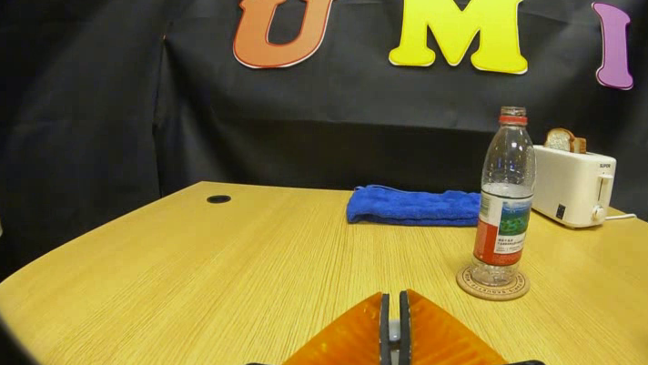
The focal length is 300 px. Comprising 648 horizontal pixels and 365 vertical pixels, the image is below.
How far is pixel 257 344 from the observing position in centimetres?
20.2

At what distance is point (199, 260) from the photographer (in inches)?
13.61

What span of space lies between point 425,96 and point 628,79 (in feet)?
1.90

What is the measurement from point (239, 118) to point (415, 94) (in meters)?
0.45

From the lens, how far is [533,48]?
0.49 metres

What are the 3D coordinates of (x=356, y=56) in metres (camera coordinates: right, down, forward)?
(0.062, -0.340, 0.634)

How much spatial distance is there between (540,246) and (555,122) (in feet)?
1.29

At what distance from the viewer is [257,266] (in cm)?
34.1

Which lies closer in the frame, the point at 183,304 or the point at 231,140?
the point at 183,304

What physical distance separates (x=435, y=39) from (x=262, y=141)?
51.0cm

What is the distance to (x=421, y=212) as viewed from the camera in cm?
46.8

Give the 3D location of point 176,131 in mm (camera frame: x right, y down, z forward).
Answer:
(-465, -168, 802)

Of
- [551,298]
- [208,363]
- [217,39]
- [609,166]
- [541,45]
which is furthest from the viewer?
[217,39]

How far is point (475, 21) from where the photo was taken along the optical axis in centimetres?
52.6

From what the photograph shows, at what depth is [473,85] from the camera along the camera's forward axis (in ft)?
1.83

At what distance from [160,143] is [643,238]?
1233mm

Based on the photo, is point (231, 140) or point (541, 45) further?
point (231, 140)

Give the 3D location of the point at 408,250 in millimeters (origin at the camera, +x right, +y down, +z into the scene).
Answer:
(111, 107, 374)

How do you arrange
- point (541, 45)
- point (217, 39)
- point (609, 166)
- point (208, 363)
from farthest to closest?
point (217, 39) > point (541, 45) > point (609, 166) > point (208, 363)

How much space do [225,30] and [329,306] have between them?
2.748 feet

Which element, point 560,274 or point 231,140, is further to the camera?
point 231,140

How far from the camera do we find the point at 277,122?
70.6 cm

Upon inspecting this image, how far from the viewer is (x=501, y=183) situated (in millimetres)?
238
